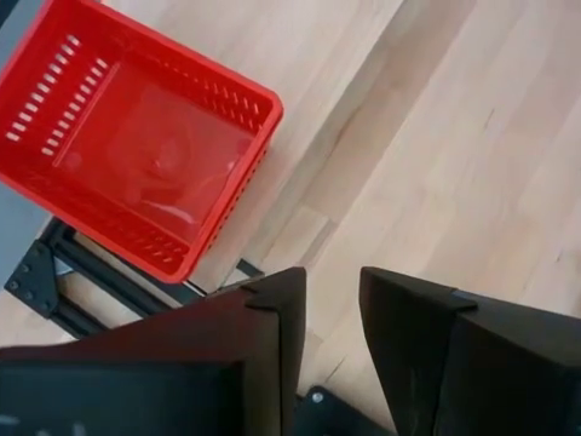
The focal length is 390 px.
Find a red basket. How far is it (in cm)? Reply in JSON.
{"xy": [120, 127], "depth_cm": 27.3}
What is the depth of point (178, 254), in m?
0.226
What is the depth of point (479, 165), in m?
0.432
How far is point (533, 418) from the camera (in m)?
0.045
